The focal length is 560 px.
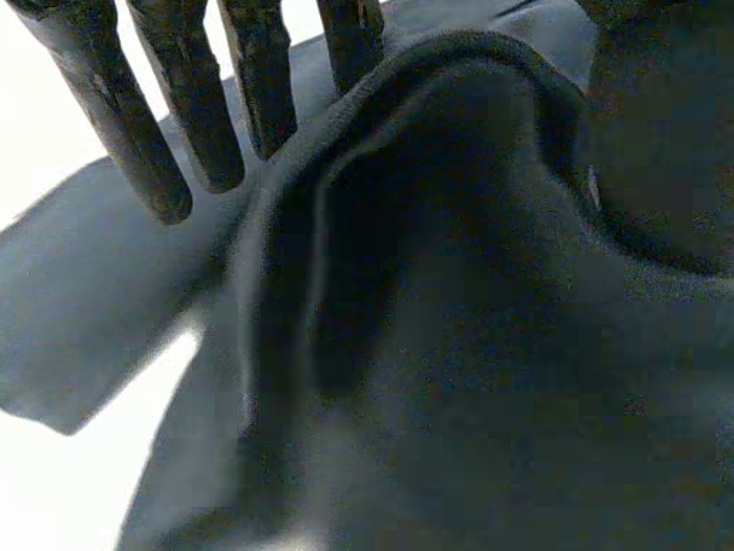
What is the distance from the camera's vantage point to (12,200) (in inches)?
23.68

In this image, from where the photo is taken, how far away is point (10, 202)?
1.975 ft

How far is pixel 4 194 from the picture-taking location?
596mm

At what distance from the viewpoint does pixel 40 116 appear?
58.1cm

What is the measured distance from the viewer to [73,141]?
1.980 feet

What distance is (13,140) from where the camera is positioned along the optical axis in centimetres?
57.9

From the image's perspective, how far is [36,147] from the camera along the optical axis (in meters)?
0.590

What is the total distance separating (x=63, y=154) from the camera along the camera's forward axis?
0.605 m
